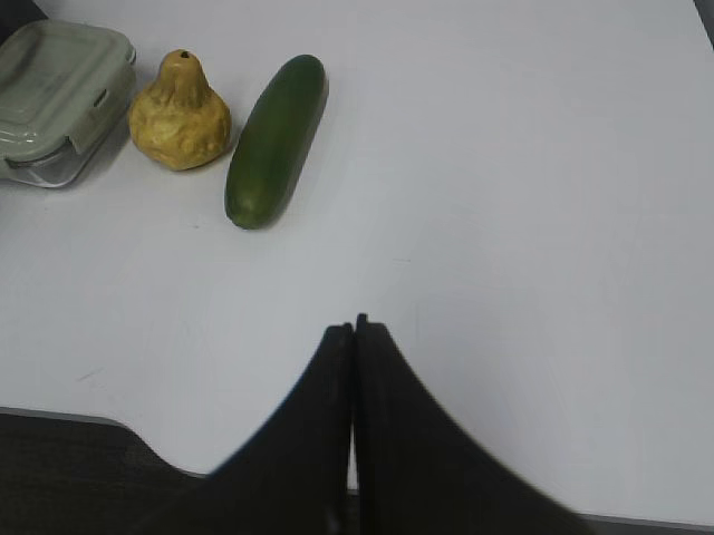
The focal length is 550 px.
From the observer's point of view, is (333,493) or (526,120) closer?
(333,493)

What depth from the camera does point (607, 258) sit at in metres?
0.396

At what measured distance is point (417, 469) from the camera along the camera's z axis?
6.8 cm

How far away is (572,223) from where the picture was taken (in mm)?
413

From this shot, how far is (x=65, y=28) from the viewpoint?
0.442 metres

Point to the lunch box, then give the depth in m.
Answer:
[50, 95], 0.400 m

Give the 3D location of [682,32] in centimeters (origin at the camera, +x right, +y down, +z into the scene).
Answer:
(31.6, -21.0, 54.1)

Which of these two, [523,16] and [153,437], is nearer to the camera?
[153,437]

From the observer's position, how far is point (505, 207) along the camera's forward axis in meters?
0.421

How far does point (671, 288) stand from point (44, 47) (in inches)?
19.64

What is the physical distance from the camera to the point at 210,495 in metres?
0.063

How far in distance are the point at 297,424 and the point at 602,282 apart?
35.4 cm

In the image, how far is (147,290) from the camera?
382 mm

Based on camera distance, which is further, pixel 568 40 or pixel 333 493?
pixel 568 40

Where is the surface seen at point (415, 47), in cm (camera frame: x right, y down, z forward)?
(5.4, -19.2, 52.8)

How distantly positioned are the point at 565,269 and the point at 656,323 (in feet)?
0.219

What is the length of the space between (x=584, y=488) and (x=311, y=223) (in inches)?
9.70

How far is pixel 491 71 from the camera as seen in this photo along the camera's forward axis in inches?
20.03
